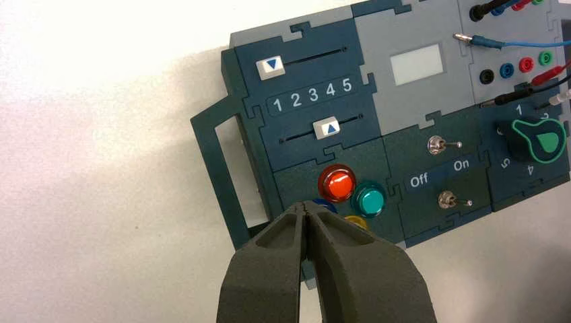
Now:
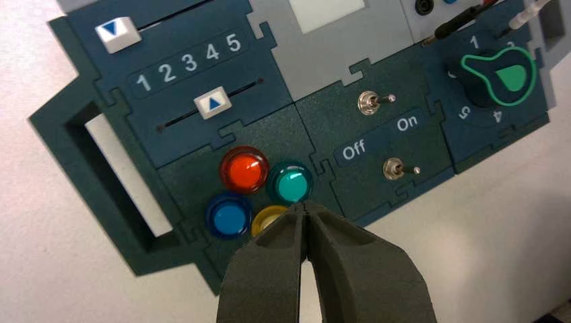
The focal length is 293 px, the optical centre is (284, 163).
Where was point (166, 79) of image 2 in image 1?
[294, 105]
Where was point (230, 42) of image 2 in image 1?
[345, 84]
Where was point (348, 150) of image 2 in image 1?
[415, 179]
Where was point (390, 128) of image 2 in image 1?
[448, 167]
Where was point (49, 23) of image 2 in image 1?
[222, 53]
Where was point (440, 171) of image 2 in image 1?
[481, 207]
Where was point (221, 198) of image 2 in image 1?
[317, 203]
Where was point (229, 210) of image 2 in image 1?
hidden
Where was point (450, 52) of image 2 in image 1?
[501, 115]
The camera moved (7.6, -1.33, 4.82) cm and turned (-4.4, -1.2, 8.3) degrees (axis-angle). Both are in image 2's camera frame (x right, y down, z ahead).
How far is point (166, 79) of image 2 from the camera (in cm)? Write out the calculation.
In image 1: (294, 105)
Lens distortion: small
With the camera's turn undone = (294, 105) rotated by (4.4, 1.2, -8.3) degrees = (290, 80)
Disparity in x = 290 - 166 = 124 px
Pixels from centre = 290 - 284 = 6 px
Depth = (focal length × move right - pixels from centre × move ahead) / disparity = (293 × 7.6 - 6 × 4.82) / 124 = (2226.8 - 28.92) / 124 = 2197.88 / 124 = 17.7 cm
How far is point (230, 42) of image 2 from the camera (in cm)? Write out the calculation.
In image 1: (345, 84)
Lens distortion: small
With the camera's turn undone = (345, 84) rotated by (4.4, 1.2, -8.3) degrees = (339, 50)
Disparity in x = 339 - 230 = 109 px
Pixels from centre = 339 - 284 = 55 px
Depth = (focal length × move right - pixels from centre × move ahead) / disparity = (293 × 7.6 - 55 × 4.82) / 109 = (2226.8 - 265.1) / 109 = 1961.7 / 109 = 18.0 cm
